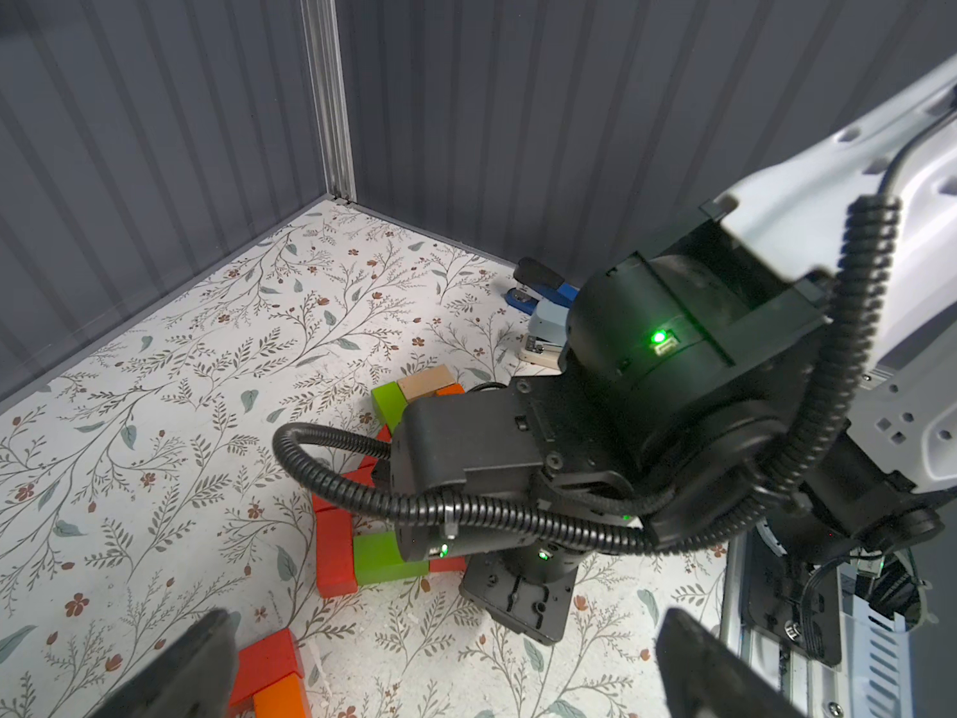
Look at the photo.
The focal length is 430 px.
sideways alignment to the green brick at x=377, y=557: 5.4 centimetres to the left
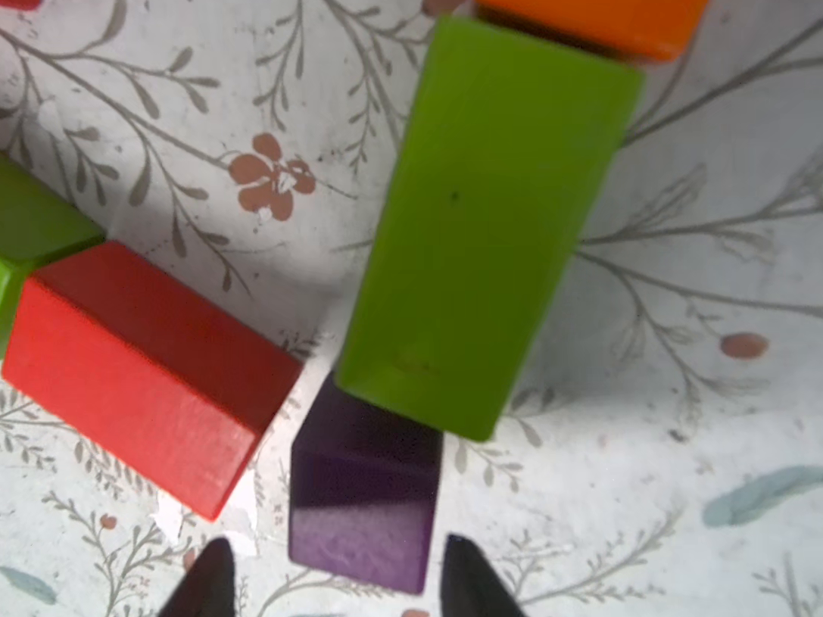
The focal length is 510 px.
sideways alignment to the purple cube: 0.3 centimetres to the right
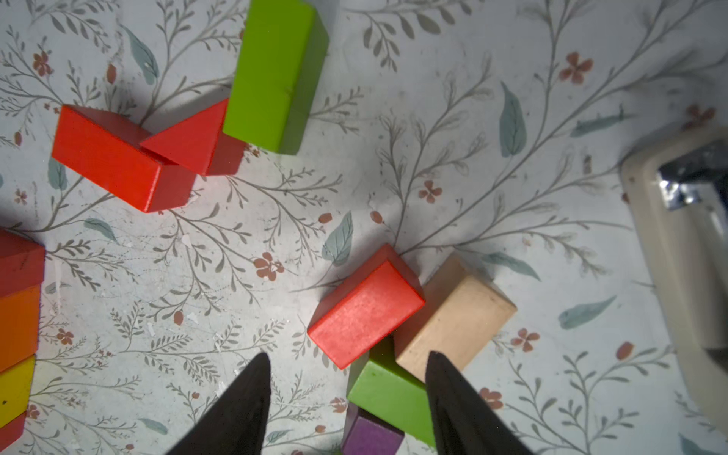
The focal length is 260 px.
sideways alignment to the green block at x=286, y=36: 3.0 centimetres to the left
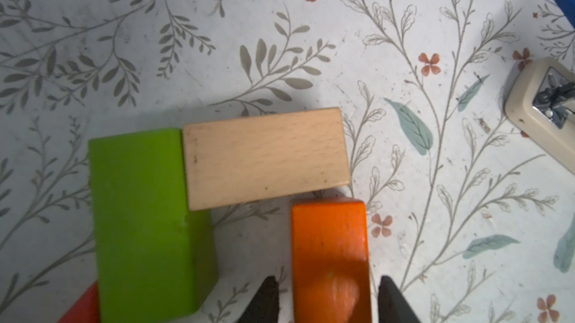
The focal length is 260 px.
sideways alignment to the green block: 5.7 centimetres to the left
